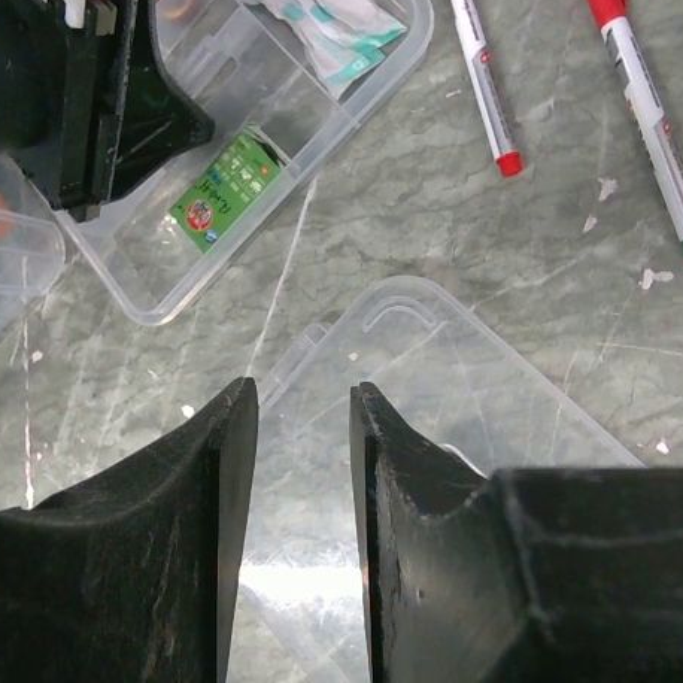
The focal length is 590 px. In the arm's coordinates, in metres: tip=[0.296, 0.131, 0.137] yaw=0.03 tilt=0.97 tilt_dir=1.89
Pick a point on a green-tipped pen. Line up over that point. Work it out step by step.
Green-tipped pen: at (650, 109)
Going straight down, the gripper lands at: (427, 367)
Offset right in the image ~ 0.091 m
Offset up in the image ~ 0.102 m
Image right, in the arm's axes = (cos(yaw), sin(yaw)) = (cos(0.03), sin(0.03)) = (1.000, 0.030)
Image up, in the arm's axes = (-sin(yaw), cos(yaw)) = (-0.030, 1.000)
Move = offset right * image right + offset up * image up = 0.091 * (1.000, 0.030) + 0.102 * (-0.030, 1.000) = (0.088, 0.105) m
Goal = tip + move = (0.296, 0.131) + (0.088, 0.105) = (0.384, 0.236) m
Distance to move = sqrt(0.088**2 + 0.105**2) = 0.137 m
Lined up before moving (within 0.02 m)? 0.137 >= 0.02, so no
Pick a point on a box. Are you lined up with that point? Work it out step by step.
Box: at (136, 273)
Going straight down, the gripper lands at: (427, 367)
Offset right in the image ~ -0.163 m
Offset up in the image ~ 0.048 m
Image right, in the arm's axes = (cos(yaw), sin(yaw)) = (cos(0.03), sin(0.03)) = (1.000, 0.030)
Image up, in the arm's axes = (-sin(yaw), cos(yaw)) = (-0.030, 1.000)
Move = offset right * image right + offset up * image up = -0.163 * (1.000, 0.030) + 0.048 * (-0.030, 1.000) = (-0.164, 0.043) m
Goal = tip + move = (0.296, 0.131) + (-0.164, 0.043) = (0.132, 0.174) m
Distance to move = sqrt((-0.164)**2 + 0.043**2) = 0.170 m
Lined up (within 0.02 m)? 0.170 >= 0.02, so no
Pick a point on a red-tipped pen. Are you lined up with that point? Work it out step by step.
Red-tipped pen: at (482, 72)
Going straight down, the gripper lands at: (427, 367)
Offset right in the image ~ 0.027 m
Offset up in the image ~ 0.127 m
Image right, in the arm's axes = (cos(yaw), sin(yaw)) = (cos(0.03), sin(0.03)) = (1.000, 0.030)
Image up, in the arm's axes = (-sin(yaw), cos(yaw)) = (-0.030, 1.000)
Move = offset right * image right + offset up * image up = 0.027 * (1.000, 0.030) + 0.127 * (-0.030, 1.000) = (0.023, 0.128) m
Goal = tip + move = (0.296, 0.131) + (0.023, 0.128) = (0.319, 0.259) m
Distance to move = sqrt(0.023**2 + 0.128**2) = 0.130 m
Lined up (within 0.02 m)? 0.130 >= 0.02, so no
